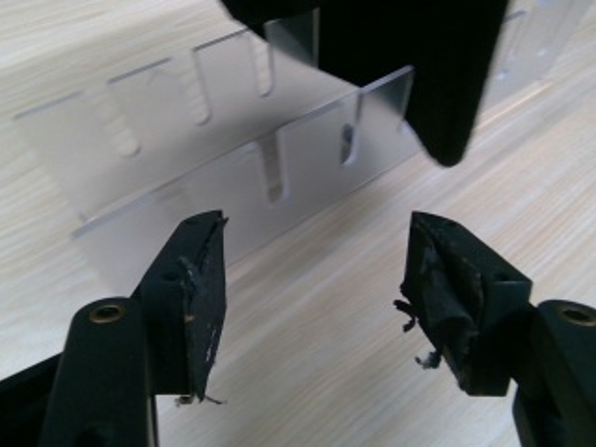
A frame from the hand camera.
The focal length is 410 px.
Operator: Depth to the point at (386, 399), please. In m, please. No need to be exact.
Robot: 0.16 m
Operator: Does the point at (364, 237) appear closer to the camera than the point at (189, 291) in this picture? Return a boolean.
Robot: False
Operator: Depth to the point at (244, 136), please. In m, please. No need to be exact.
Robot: 0.22 m
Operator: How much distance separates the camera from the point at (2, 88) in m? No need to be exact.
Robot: 0.26 m
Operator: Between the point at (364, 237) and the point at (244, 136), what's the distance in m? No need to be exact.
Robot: 0.09 m
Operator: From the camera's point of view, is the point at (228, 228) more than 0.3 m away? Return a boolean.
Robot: False
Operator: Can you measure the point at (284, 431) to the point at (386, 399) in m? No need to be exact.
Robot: 0.04 m
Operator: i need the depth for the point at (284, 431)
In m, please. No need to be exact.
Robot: 0.15 m
